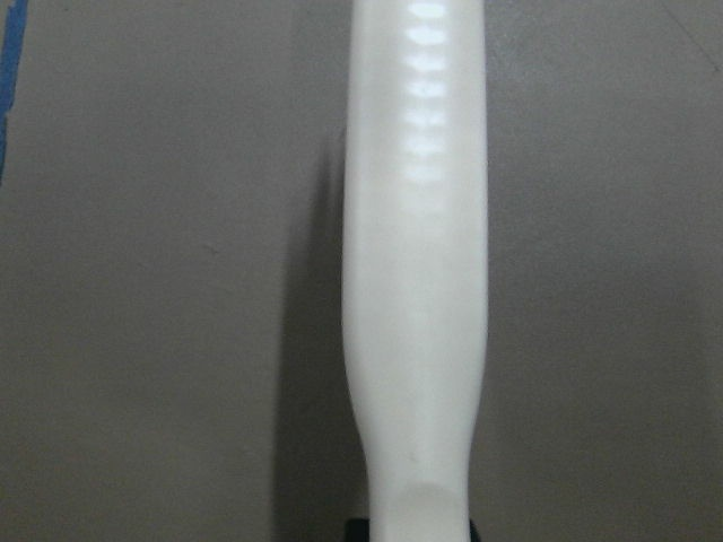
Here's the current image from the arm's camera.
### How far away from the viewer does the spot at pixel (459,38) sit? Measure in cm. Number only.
14.6

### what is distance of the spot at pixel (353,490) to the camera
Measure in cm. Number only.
23.5

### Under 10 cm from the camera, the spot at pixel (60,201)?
no

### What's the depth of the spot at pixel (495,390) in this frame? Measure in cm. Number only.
24.2

